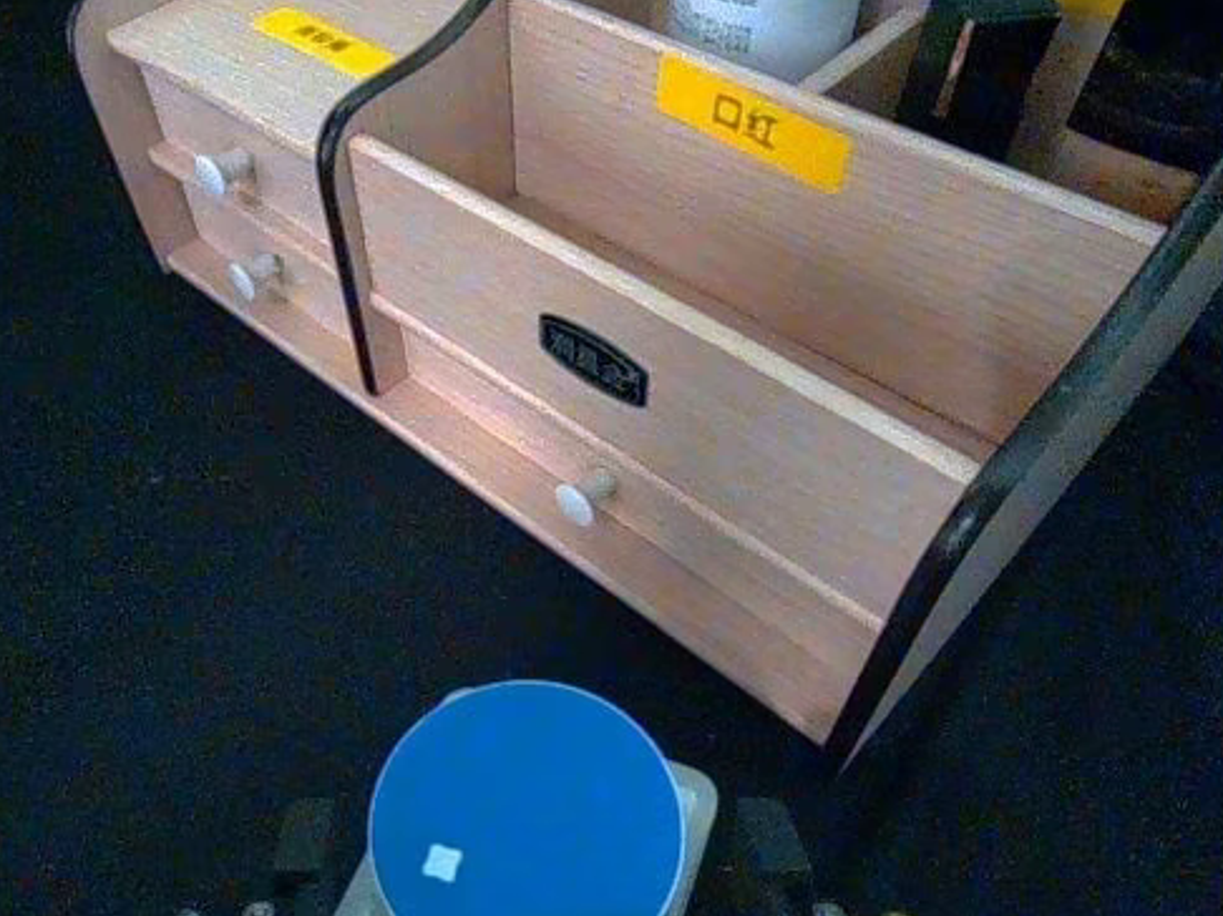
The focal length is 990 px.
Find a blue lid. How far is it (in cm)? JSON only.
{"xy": [527, 836], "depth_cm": 16.2}
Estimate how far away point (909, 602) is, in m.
0.165
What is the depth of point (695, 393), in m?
0.197
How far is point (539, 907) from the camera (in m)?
0.156
